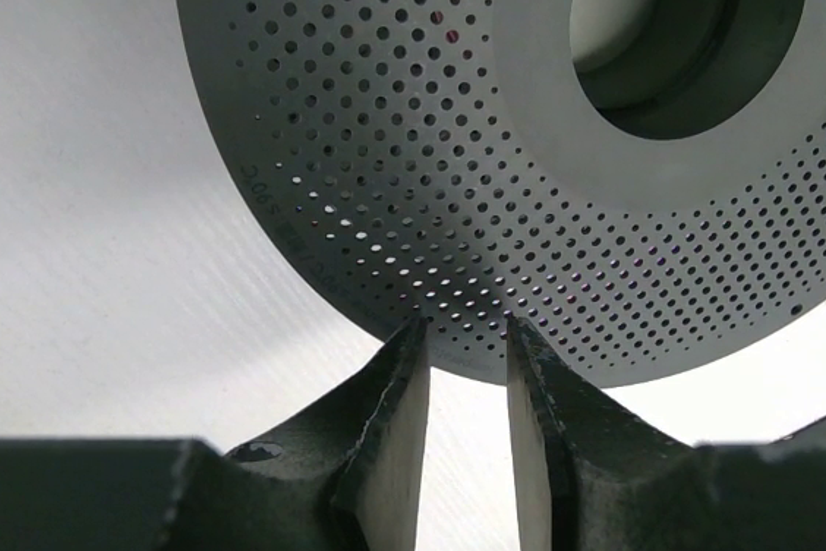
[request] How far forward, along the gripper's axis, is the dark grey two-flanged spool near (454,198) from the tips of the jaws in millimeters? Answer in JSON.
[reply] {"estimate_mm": 23}
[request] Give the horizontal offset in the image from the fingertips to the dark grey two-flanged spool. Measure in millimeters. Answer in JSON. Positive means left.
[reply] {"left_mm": 5}
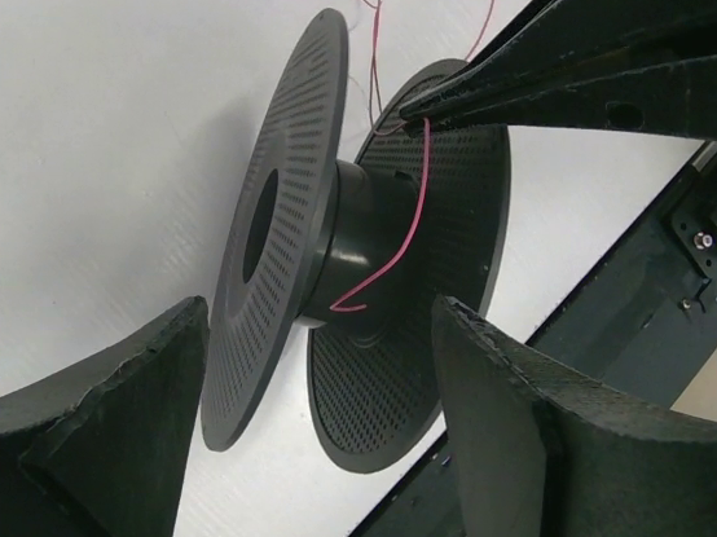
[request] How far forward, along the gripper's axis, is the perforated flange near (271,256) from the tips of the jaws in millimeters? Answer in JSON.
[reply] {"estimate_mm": 39}
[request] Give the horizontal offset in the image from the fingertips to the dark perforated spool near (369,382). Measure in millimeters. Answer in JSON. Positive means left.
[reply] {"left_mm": -17}
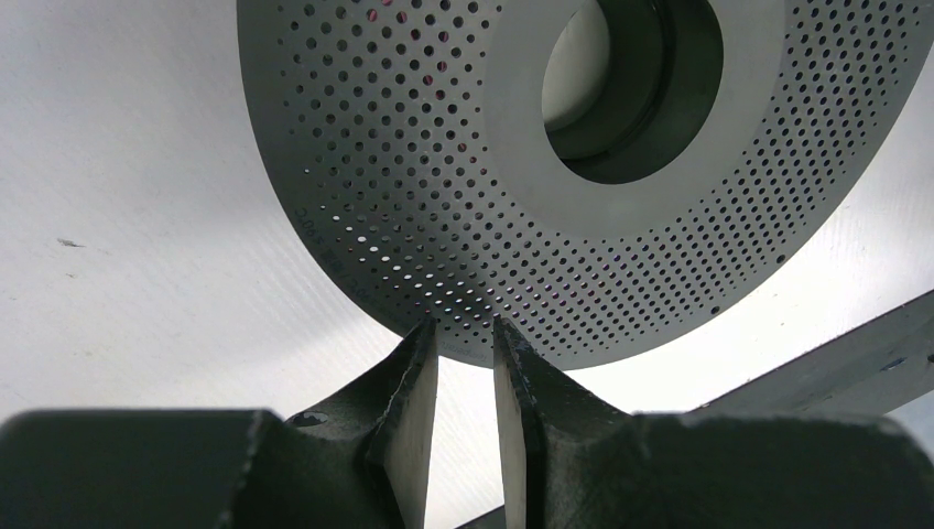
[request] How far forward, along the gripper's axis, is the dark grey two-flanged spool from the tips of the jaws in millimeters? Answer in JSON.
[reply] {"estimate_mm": 22}
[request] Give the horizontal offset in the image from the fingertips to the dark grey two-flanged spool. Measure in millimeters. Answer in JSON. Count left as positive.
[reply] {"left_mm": 6}
